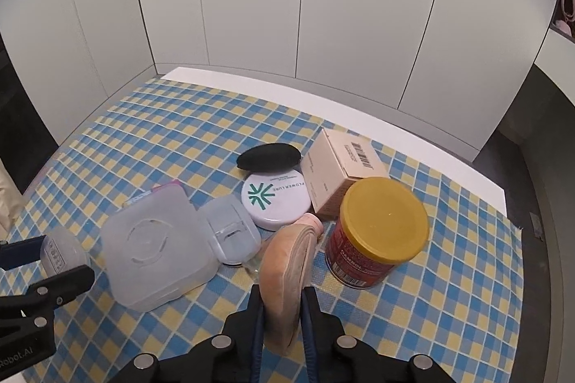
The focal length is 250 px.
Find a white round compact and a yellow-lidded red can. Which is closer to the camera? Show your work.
White round compact: at (276, 200), depth ≈ 19.3 cm
Yellow-lidded red can: at (380, 230), depth ≈ 13.1 cm
Depths: 13.1 < 19.3
Answer: yellow-lidded red can
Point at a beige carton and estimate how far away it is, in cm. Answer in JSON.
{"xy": [337, 159], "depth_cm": 16.5}
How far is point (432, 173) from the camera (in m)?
0.234
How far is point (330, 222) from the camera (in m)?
0.200
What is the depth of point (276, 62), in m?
0.948
